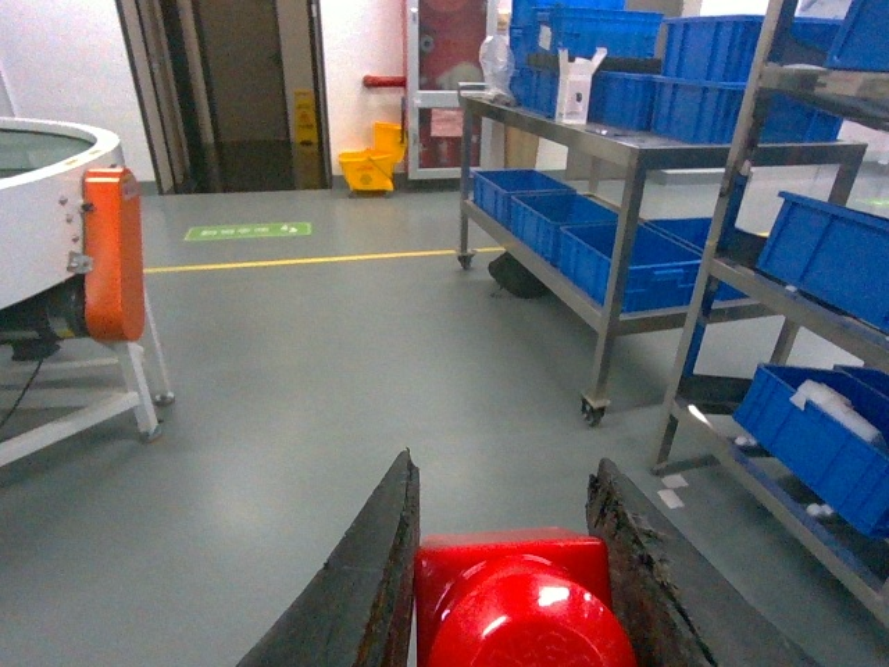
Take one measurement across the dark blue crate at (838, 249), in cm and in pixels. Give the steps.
Actual span ≈ 17.7 cm
Edge pixels: (822, 299), (852, 210)
Apparent span = sqrt((852 - 822)^2 + (299 - 210)^2) = 94 px
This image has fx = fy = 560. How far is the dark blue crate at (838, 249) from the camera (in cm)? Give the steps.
Depth = focal length * actual span / apparent span = 560 * 17.7 / 94 = 105.4 cm
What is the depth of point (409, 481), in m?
0.087
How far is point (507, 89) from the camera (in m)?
2.506
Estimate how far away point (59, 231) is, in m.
1.288
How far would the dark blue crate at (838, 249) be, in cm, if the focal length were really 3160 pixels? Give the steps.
Depth = focal length * actual span / apparent span = 3160 * 17.7 / 94 = 595.0 cm
